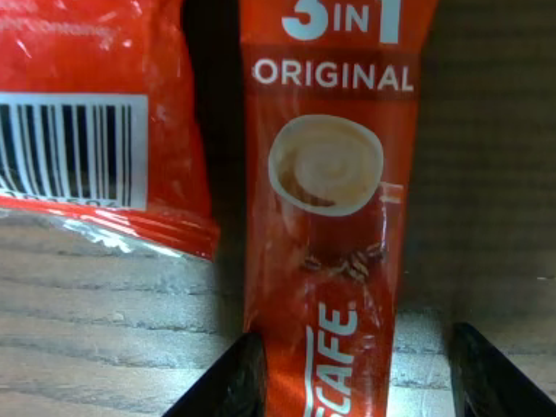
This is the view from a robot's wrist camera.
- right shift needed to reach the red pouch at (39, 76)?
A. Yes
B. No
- B
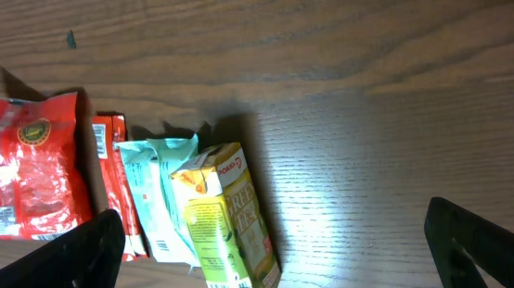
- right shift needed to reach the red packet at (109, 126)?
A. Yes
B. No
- B
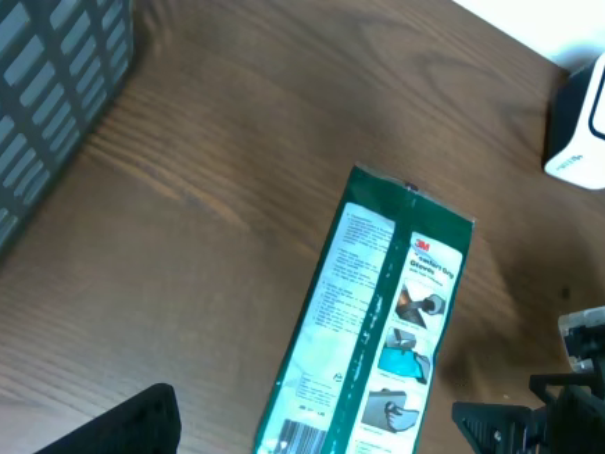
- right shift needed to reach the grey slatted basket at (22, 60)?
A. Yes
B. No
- B
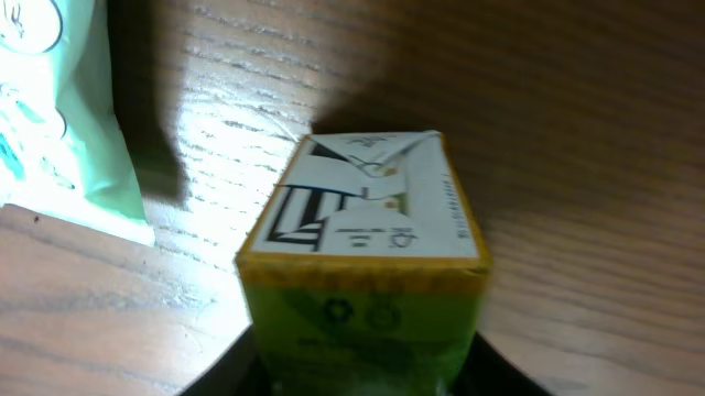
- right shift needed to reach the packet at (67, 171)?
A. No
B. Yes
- A
